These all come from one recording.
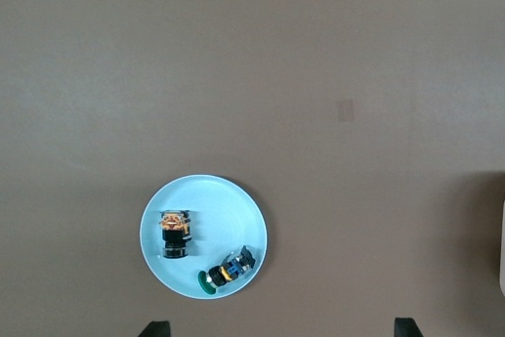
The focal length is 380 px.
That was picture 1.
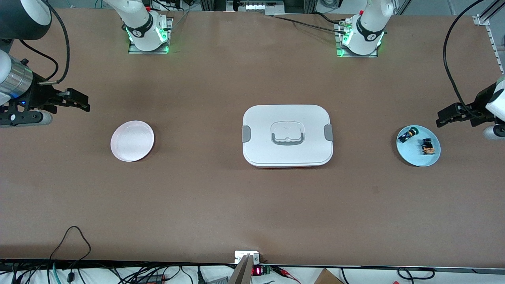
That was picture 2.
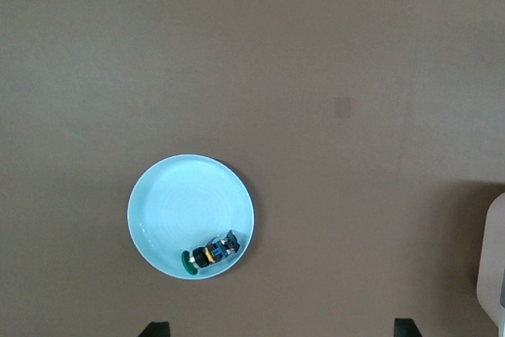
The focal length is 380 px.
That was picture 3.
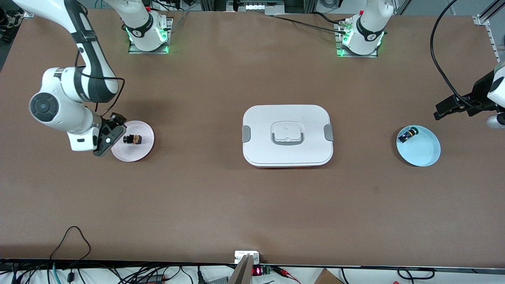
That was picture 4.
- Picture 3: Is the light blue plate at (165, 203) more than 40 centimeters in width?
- Nope.
